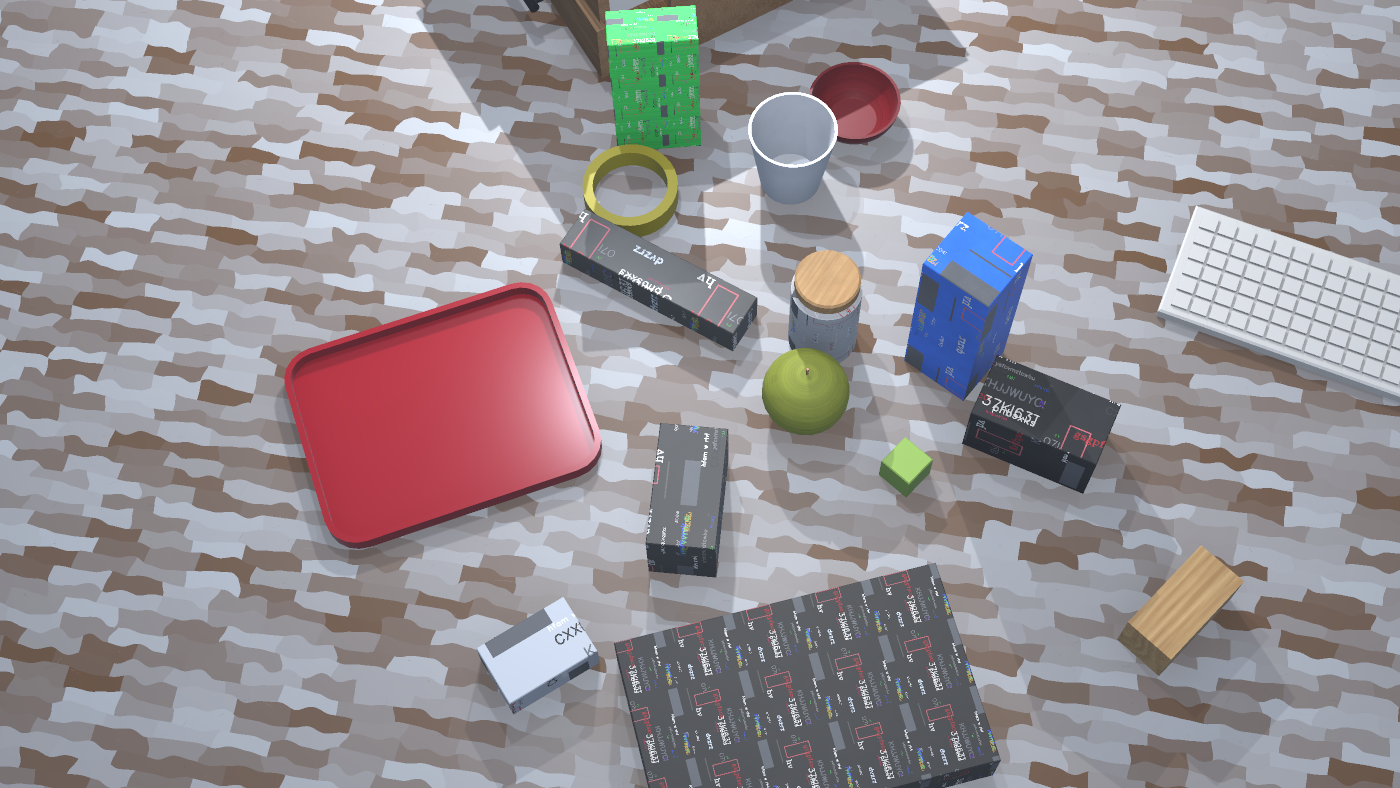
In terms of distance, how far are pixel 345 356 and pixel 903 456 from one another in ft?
1.812

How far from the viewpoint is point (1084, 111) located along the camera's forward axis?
1.902m

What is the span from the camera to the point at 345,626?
5.492 feet

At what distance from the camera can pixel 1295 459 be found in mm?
1731

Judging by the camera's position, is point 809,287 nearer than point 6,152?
Yes

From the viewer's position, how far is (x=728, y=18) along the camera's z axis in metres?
1.932

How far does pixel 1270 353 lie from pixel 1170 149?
9.80 inches

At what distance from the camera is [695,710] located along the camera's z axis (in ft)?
5.182

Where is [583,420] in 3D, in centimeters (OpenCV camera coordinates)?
(-11.2, 2.5, 175.6)

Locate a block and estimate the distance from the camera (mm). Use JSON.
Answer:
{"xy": [1179, 610], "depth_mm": 1616}

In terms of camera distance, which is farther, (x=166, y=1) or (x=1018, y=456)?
(x=166, y=1)

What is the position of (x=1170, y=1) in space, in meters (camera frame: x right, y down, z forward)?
(0.505, -0.421, 1.961)

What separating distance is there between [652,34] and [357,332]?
16.23 inches

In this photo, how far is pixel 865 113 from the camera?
6.235 feet

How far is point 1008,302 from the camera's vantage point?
1.649m

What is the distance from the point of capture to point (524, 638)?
1630 mm

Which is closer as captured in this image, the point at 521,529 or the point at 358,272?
the point at 521,529

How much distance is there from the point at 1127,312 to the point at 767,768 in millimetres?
593
